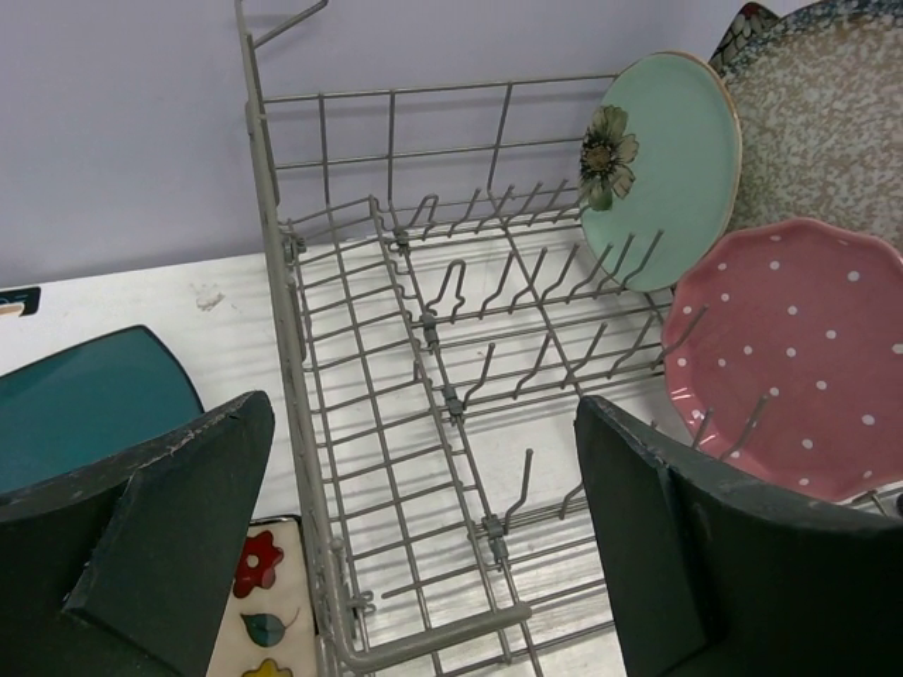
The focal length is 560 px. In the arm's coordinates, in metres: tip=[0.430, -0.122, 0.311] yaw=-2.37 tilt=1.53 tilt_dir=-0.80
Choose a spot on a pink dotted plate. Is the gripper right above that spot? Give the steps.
Pink dotted plate: at (797, 327)
Going straight down, the gripper lands at: (391, 622)
Offset right in the image ≈ 0.271 m
Offset up in the image ≈ 0.166 m
Image right, in the arm's axes = (cos(yaw), sin(yaw)) = (cos(-2.37), sin(-2.37)) = (-0.717, -0.697)
Image up, in the arm's axes = (-sin(yaw), cos(yaw)) = (0.697, -0.717)
Move = offset right × image right + offset up × image up = 0.271 × (-0.717, -0.697) + 0.166 × (0.697, -0.717) = (-0.079, -0.308) m
New position = tip + move = (0.430, -0.122) + (-0.079, -0.308) = (0.351, -0.430) m
Distance to move = √((-0.079)² + (-0.308)²) = 0.318 m
Lined up (within 0.02 m)? 0.318 ≥ 0.02, so no
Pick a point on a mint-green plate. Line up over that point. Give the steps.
Mint-green plate: at (663, 130)
Going straight down, the gripper lands at: (391, 622)
Offset right in the image ≈ 0.206 m
Offset up in the image ≈ 0.352 m
Image right, in the arm's axes = (cos(yaw), sin(yaw)) = (cos(-2.37), sin(-2.37)) = (-0.717, -0.697)
Image up, in the arm's axes = (-sin(yaw), cos(yaw)) = (0.697, -0.717)
Move = offset right × image right + offset up × image up = 0.206 × (-0.717, -0.697) + 0.352 × (0.697, -0.717) = (0.098, -0.396) m
New position = tip + move = (0.430, -0.122) + (0.098, -0.396) = (0.528, -0.518) m
Distance to move = √(0.098² + (-0.396)²) = 0.408 m
Already lined up (within 0.02 m)? 0.408 ≥ 0.02, so no
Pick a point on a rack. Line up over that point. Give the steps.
Rack: at (412, 370)
Going straight down, the gripper lands at: (391, 622)
Offset right in the image ≈ 0.006 m
Offset up in the image ≈ 0.200 m
Image right, in the arm's axes = (cos(yaw), sin(yaw)) = (cos(-2.37), sin(-2.37)) = (-0.717, -0.697)
Image up, in the arm's axes = (-sin(yaw), cos(yaw)) = (0.697, -0.717)
Move = offset right × image right + offset up × image up = 0.006 × (-0.717, -0.697) + 0.200 × (0.697, -0.717) = (0.135, -0.148) m
New position = tip + move = (0.430, -0.122) + (0.135, -0.148) = (0.565, -0.270) m
Distance to move = √(0.135² + (-0.148)²) = 0.200 m
Already lined up (within 0.02 m)? 0.200 ≥ 0.02, so no
